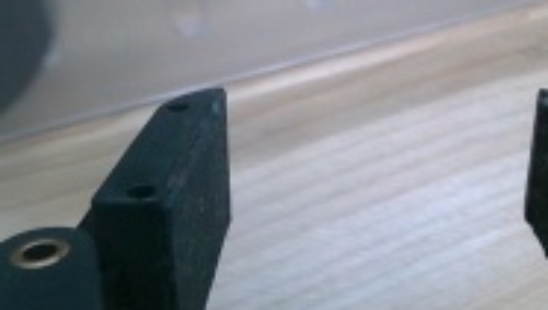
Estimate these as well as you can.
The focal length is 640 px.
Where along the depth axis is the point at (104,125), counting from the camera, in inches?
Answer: 9.7
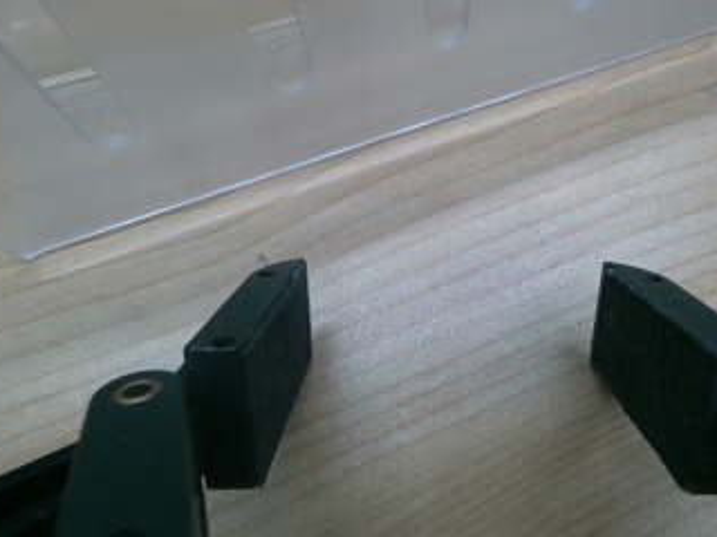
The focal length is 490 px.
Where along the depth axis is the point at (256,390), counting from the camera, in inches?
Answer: 3.0
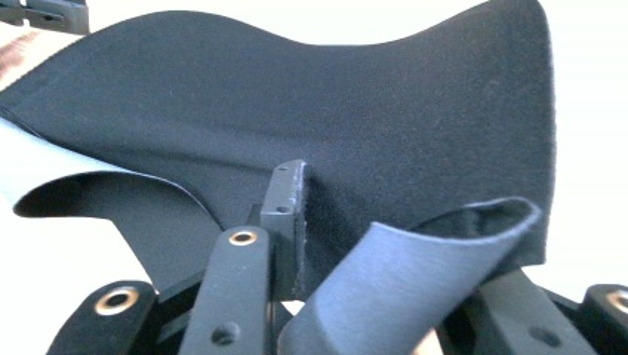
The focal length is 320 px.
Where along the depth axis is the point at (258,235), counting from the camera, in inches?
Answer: 2.8
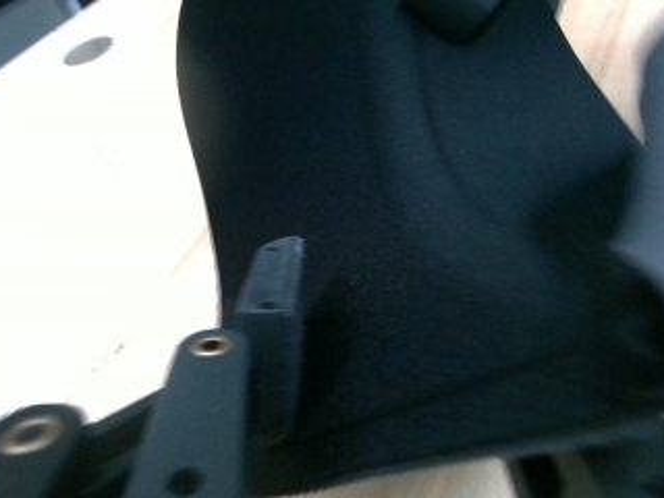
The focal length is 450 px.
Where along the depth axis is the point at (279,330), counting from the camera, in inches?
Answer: 3.2
